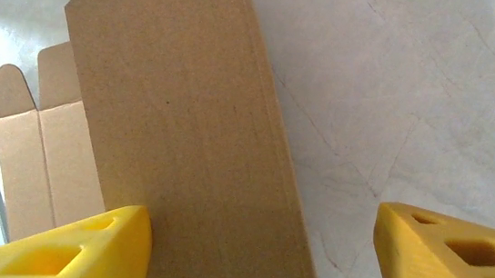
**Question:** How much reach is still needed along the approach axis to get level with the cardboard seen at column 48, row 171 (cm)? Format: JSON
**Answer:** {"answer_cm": 16.3}

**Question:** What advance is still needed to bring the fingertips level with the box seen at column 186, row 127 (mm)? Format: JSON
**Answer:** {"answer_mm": 12}

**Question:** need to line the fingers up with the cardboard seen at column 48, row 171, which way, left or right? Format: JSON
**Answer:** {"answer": "left"}

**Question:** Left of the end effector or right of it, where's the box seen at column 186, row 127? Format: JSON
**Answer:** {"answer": "left"}

